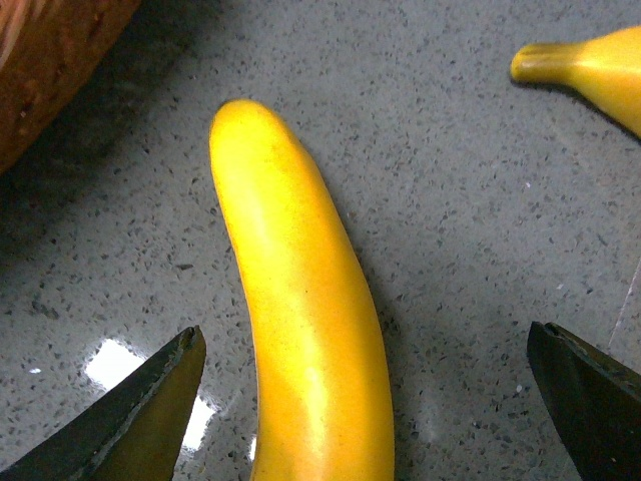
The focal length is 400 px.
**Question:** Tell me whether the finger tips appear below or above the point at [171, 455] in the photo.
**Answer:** above

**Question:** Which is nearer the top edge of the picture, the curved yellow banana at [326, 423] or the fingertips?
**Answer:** the fingertips

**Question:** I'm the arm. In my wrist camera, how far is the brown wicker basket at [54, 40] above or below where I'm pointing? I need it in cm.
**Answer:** 6 cm up

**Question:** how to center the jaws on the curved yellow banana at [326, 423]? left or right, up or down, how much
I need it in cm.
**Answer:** 1 cm left; 3 cm down

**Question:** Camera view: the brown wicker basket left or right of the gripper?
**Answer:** left

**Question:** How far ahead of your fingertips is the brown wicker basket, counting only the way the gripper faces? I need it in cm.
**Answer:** around 8 cm

